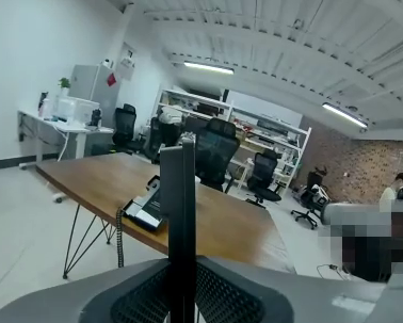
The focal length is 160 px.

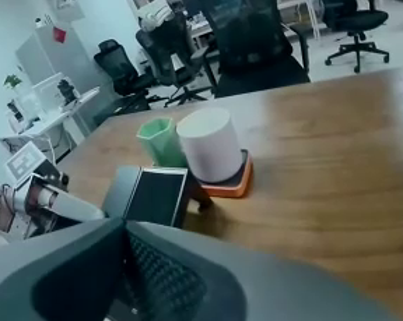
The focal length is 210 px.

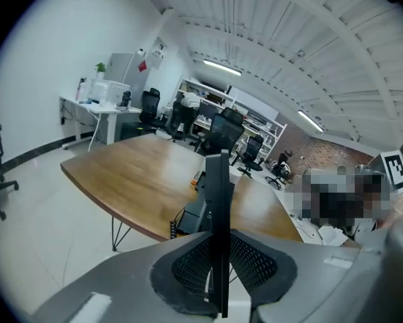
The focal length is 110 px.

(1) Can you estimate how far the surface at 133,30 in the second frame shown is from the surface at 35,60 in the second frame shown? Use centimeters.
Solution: 203 centimeters
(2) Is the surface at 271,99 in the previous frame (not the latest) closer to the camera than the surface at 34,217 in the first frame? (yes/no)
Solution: yes
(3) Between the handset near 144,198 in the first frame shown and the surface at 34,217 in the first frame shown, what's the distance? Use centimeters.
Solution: 122 centimeters
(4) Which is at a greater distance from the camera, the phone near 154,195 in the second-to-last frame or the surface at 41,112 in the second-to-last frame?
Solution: the surface at 41,112 in the second-to-last frame
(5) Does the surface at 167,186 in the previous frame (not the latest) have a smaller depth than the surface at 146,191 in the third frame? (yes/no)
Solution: yes
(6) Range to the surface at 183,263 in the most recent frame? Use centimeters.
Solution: 7 centimeters
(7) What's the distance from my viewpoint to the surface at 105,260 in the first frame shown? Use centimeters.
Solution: 83 centimeters
